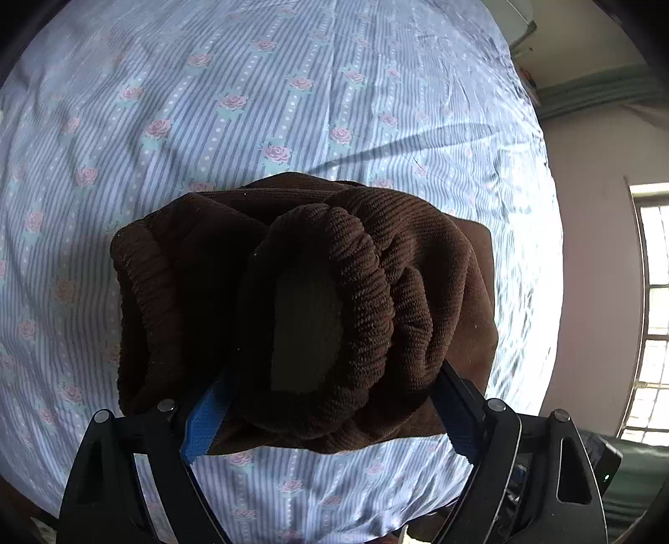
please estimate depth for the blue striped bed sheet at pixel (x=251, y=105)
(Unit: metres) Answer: 0.175 m.
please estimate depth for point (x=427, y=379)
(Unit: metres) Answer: 0.090 m.
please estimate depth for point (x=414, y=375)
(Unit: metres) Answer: 0.087 m.
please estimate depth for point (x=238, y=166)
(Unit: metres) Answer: 0.173 m.
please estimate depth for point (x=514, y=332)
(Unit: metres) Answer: 0.355 m.
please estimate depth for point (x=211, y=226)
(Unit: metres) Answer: 0.104 m.
